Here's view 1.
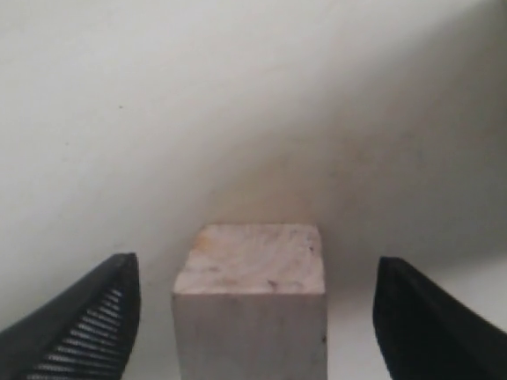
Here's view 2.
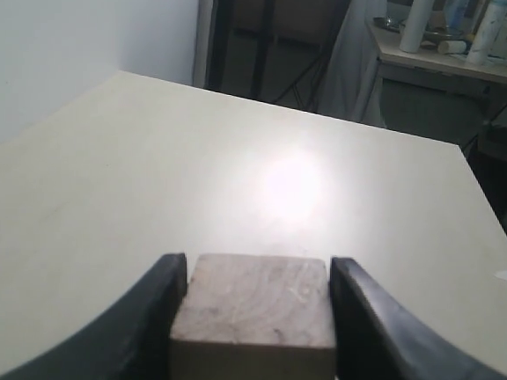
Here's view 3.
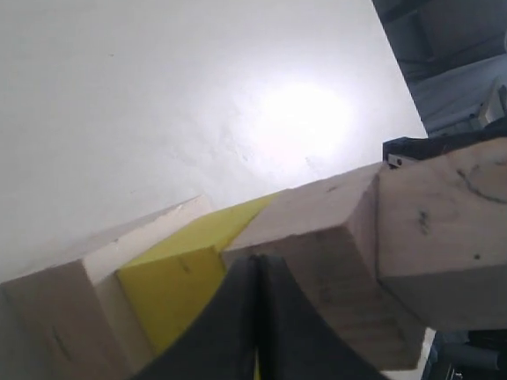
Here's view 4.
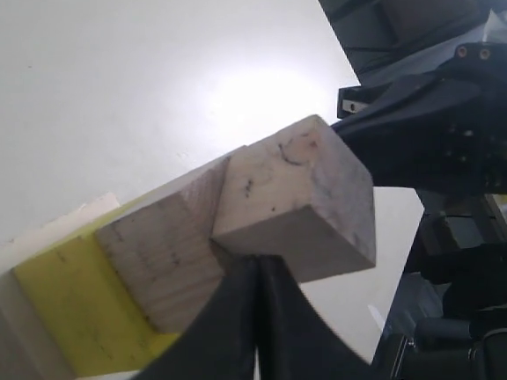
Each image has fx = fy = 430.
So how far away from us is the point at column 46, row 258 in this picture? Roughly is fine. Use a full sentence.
The distance between the camera and the point at column 46, row 258 comes out to 18 cm.
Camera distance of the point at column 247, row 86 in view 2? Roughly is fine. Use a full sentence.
The range from the camera to the point at column 247, row 86 in view 2 is 287 cm.
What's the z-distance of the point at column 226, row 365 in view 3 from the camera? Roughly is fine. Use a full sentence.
The point at column 226, row 365 in view 3 appears at a camera distance of 7 cm.
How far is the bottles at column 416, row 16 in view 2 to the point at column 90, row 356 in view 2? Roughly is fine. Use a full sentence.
From the bottles at column 416, row 16 in view 2 to the point at column 90, row 356 in view 2 it is 167 cm.
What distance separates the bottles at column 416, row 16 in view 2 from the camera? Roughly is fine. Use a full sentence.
Seen from the camera, the bottles at column 416, row 16 in view 2 lies at a depth of 150 cm.
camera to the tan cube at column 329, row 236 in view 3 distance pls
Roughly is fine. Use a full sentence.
Relative to the camera, the tan cube at column 329, row 236 in view 3 sits at a depth of 13 cm.
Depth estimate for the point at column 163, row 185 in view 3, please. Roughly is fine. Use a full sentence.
The point at column 163, row 185 in view 3 lies at roughly 32 cm from the camera.
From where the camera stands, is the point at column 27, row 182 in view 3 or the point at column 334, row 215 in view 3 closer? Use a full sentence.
From the camera's viewpoint, the closer of the point at column 27, row 182 in view 3 and the point at column 334, row 215 in view 3 is the point at column 334, row 215 in view 3.
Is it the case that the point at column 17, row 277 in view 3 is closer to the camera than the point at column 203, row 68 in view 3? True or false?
true
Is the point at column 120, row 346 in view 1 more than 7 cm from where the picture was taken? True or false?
true
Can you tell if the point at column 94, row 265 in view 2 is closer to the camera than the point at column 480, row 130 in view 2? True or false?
true
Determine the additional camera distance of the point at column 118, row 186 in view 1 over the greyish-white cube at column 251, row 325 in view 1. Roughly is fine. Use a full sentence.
Depth-wise, the point at column 118, row 186 in view 1 exceeds the greyish-white cube at column 251, row 325 in view 1 by 4 cm.
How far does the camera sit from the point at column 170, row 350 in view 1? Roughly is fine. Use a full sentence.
The z-distance from the camera to the point at column 170, row 350 in view 1 is 17 cm.
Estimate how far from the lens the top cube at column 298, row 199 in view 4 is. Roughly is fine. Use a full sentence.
The top cube at column 298, row 199 in view 4 appears at a camera distance of 12 cm.
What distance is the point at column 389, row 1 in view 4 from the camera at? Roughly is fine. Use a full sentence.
The camera depth at the point at column 389, row 1 in view 4 is 343 cm.
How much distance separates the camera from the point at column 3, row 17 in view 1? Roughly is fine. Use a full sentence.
The distance between the camera and the point at column 3, row 17 in view 1 comes out to 13 cm.
